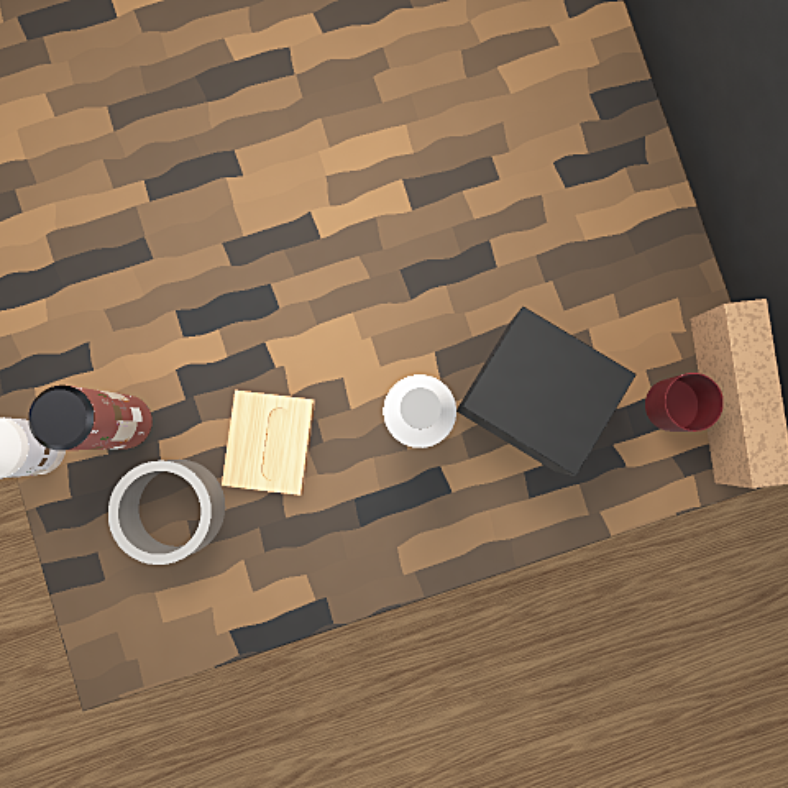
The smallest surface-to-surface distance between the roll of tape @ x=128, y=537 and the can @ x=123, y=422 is 25 millimetres.
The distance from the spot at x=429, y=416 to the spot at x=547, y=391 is 143 millimetres.
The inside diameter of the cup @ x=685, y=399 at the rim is 52 millimetres.
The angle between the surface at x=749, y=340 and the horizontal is 0 degrees.
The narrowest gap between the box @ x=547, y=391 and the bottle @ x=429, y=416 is 7 millimetres.
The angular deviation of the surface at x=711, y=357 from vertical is 0 degrees.
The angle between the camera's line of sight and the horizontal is 86 degrees.
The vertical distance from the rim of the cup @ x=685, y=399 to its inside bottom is 54 millimetres.
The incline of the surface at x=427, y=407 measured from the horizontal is 0 degrees.
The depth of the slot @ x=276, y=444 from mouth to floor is 5 millimetres.
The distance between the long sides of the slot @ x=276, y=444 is 22 millimetres.
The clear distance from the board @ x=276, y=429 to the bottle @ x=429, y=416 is 75 millimetres.
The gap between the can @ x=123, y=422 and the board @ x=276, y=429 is 79 millimetres.
